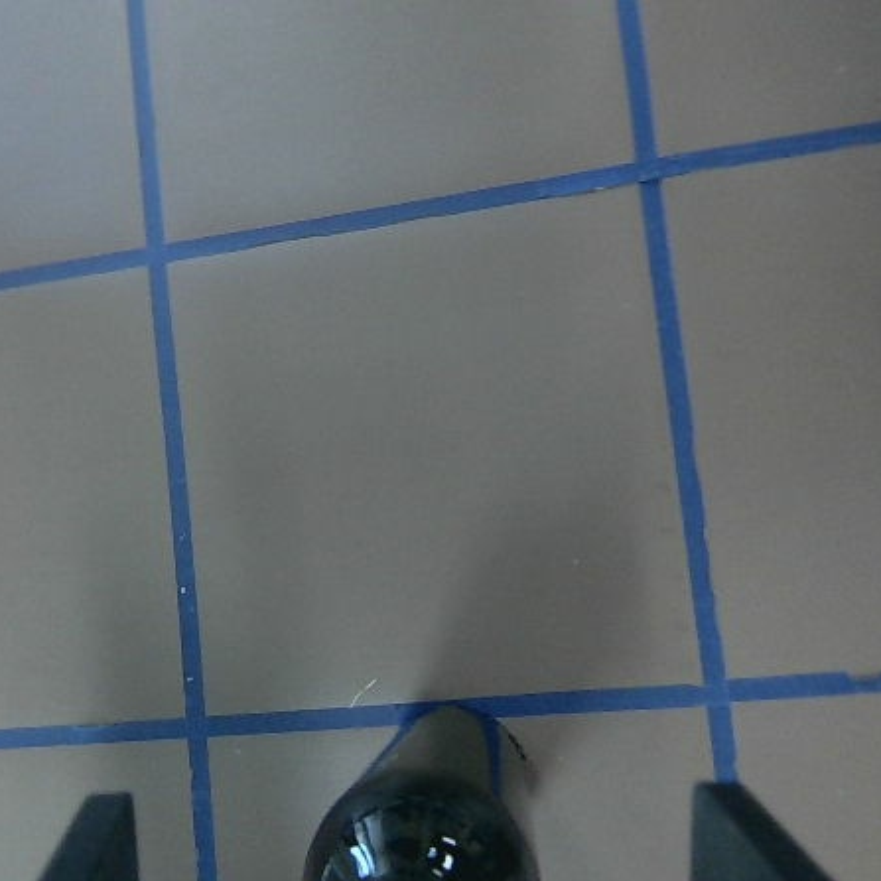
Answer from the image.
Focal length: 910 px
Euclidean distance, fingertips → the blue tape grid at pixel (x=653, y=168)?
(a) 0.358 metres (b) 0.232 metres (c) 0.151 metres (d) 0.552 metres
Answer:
(a)
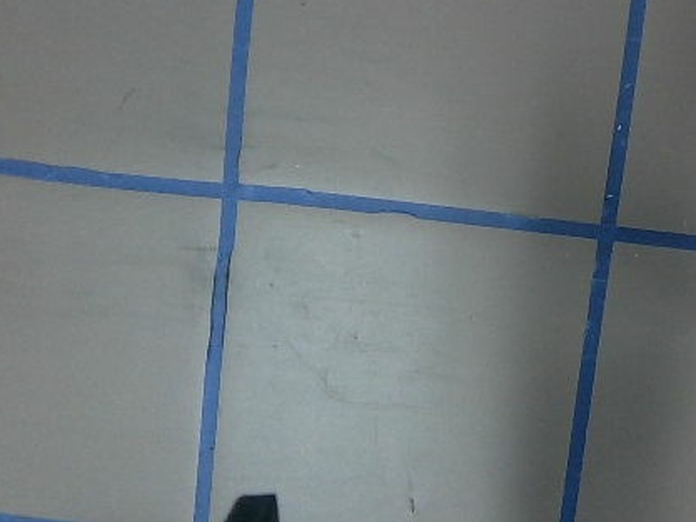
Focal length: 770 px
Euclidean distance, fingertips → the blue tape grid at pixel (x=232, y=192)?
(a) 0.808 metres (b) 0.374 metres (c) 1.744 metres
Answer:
(b)
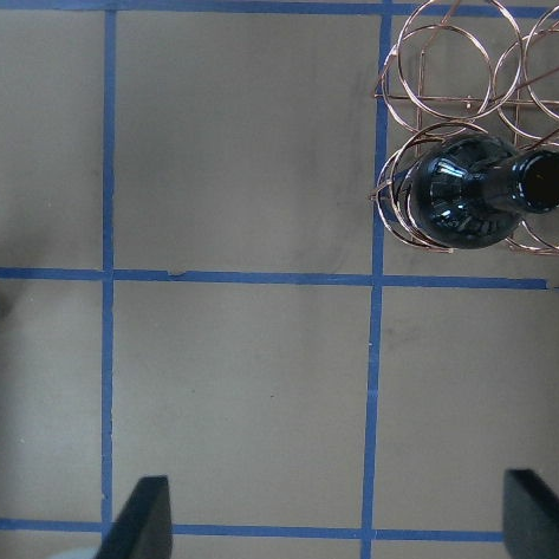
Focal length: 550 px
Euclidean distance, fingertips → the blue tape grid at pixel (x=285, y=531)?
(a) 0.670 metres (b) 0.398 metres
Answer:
(b)
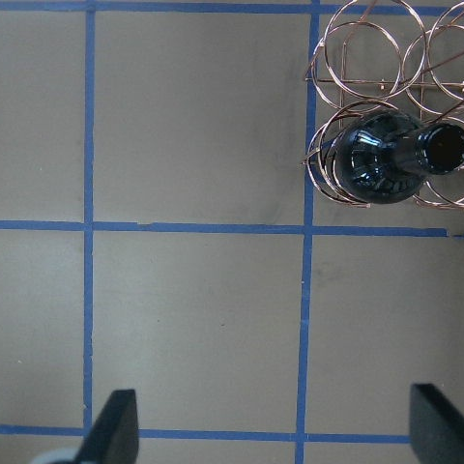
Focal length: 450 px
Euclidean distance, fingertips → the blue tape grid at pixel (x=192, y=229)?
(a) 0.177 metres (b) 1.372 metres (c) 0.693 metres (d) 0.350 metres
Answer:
(d)
